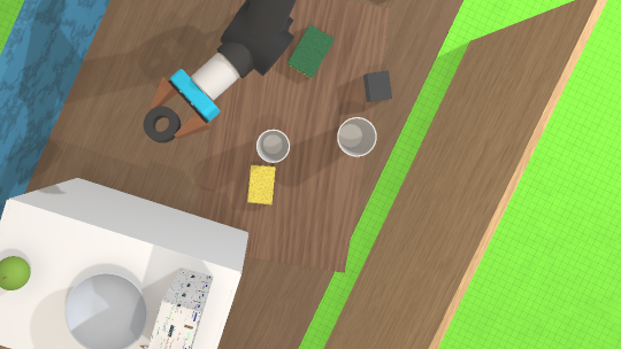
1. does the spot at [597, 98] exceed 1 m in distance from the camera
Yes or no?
Yes.
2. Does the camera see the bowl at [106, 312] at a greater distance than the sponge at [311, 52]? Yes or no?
No.
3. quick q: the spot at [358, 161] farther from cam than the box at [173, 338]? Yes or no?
Yes.
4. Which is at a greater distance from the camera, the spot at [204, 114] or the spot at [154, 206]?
spot at [154, 206]
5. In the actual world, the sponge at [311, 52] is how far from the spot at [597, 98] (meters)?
1.40
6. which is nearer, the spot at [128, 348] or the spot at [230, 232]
spot at [128, 348]
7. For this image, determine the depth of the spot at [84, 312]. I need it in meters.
1.10
